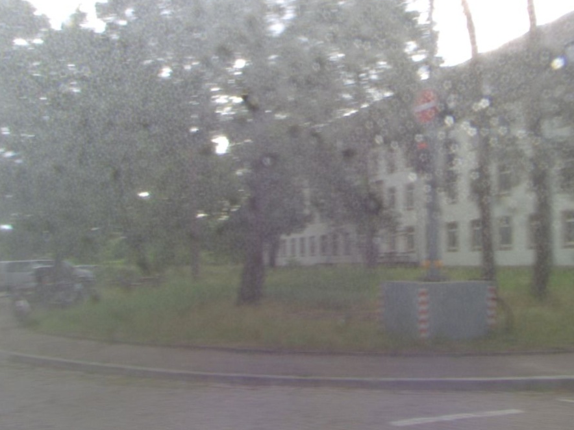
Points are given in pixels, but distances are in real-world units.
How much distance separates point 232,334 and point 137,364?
211cm

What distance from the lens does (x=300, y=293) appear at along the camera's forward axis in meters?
18.0

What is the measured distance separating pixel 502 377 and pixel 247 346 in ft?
14.2

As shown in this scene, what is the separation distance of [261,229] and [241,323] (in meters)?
5.64

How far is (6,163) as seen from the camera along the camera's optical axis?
88.3 ft

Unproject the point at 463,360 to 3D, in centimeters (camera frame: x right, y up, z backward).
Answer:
(261, -208, -919)

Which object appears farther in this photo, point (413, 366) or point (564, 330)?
point (564, 330)

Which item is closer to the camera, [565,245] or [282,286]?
[282,286]

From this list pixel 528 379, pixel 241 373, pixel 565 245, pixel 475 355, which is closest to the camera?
pixel 528 379

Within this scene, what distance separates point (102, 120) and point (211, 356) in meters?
4.94

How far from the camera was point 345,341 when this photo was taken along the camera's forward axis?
33.6ft

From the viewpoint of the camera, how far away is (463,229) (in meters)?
46.7

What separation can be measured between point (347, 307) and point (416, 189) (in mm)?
37477

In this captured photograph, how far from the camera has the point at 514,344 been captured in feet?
32.7

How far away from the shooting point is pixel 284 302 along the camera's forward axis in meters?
17.2

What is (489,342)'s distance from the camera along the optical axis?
32.8 ft

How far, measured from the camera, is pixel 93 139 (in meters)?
12.3

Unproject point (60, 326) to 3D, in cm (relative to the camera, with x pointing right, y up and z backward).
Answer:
(-494, -236, -1414)

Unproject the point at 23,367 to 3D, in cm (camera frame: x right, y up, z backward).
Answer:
(-409, -229, -1004)

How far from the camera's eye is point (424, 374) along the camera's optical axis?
834 centimetres

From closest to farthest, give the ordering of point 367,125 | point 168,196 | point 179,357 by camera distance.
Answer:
point 179,357
point 367,125
point 168,196

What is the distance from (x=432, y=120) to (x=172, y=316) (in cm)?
730

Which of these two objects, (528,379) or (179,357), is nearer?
(528,379)
